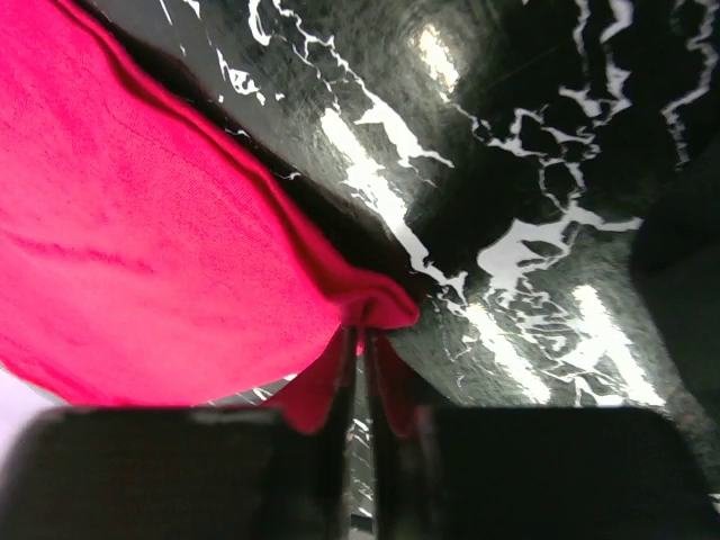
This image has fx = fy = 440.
The z-distance from the camera to the spot at pixel (x=414, y=151) is 0.094 meters.
The z-distance from the camera to the spot at pixel (x=343, y=42) is 0.083 meters.
The z-distance from the camera to the spot at pixel (x=576, y=140) is 0.078 meters.
